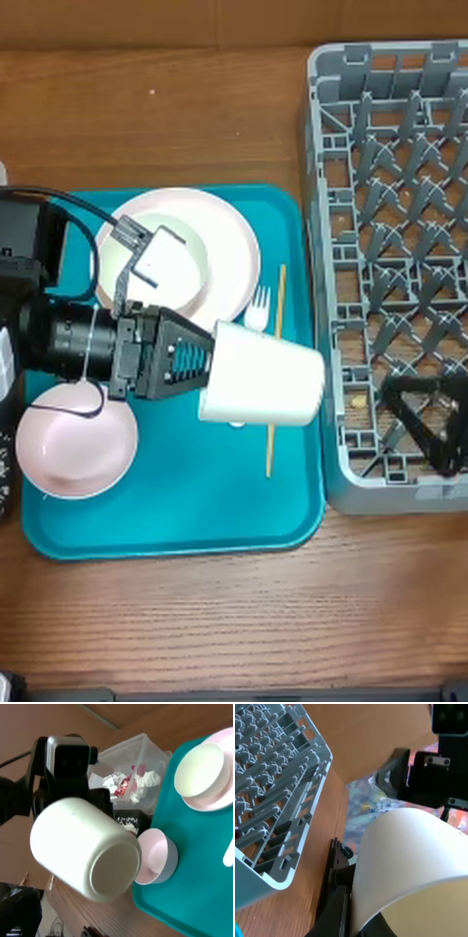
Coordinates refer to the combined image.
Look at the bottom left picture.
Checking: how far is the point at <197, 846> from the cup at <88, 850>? Approximately 31.3 centimeters
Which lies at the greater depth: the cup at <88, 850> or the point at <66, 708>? The point at <66, 708>
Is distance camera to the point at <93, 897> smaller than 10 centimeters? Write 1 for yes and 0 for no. 0
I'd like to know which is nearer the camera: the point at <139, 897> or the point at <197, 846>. The point at <197, 846>
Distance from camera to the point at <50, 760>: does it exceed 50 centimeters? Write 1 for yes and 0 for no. 0
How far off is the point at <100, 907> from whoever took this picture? Approximately 62.1 centimeters
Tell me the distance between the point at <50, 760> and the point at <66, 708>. Approximately 82.5 centimeters
